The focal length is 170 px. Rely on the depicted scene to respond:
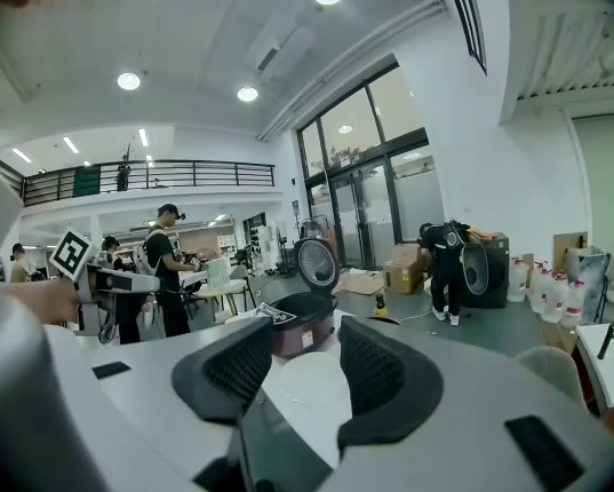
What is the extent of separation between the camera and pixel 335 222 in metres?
4.350

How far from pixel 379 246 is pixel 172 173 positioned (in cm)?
543.2

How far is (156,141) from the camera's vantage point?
10.450 ft

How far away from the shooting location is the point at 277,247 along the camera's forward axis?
5416mm

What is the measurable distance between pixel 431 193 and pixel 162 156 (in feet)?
20.297

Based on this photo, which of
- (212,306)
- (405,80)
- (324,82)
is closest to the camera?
(212,306)

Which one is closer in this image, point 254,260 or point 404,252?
point 404,252

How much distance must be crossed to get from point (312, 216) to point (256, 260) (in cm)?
290.1

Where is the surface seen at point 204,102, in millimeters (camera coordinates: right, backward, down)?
(-2815, -3354, -3816)

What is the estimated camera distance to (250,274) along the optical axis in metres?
6.062

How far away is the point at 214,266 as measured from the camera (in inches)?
75.42

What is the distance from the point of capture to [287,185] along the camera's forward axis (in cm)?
516.1

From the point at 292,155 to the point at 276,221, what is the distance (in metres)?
2.165

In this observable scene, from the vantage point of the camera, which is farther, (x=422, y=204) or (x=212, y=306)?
(x=422, y=204)

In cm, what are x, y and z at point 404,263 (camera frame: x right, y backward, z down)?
(154.3, -254.5, 30.1)

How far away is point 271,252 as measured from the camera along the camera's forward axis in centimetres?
563.0

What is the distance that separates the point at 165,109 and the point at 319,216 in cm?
505.8

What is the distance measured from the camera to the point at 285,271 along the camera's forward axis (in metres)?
5.009

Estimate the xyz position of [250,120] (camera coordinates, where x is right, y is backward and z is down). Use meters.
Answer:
(-1.846, -4.659, -4.045)

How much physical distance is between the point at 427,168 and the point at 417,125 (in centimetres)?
85.1

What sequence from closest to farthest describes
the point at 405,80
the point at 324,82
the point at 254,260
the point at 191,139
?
the point at 405,80, the point at 324,82, the point at 191,139, the point at 254,260

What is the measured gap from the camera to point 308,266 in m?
0.892

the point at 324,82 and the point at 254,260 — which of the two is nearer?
the point at 324,82
